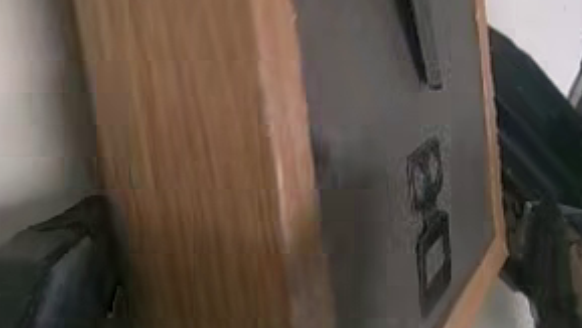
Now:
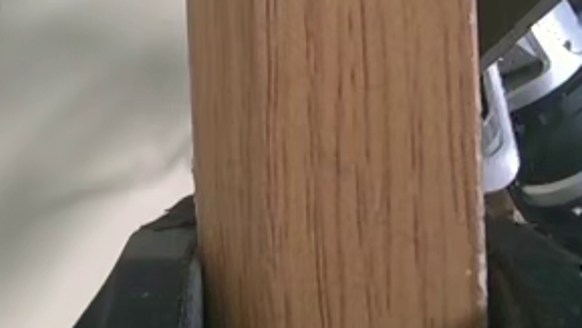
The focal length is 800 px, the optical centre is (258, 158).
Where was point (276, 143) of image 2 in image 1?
moved
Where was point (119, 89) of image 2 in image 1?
hidden
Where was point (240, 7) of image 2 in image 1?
moved
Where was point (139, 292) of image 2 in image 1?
on the gripper
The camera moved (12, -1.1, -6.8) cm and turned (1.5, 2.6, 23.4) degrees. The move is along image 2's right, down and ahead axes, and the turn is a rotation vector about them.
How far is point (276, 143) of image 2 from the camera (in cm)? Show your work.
In image 1: it moved, so can't triangulate
Depth ≈ 7.8 cm
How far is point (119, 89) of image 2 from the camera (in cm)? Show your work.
In image 1: hidden, so can't triangulate
Depth ≈ 37.8 cm
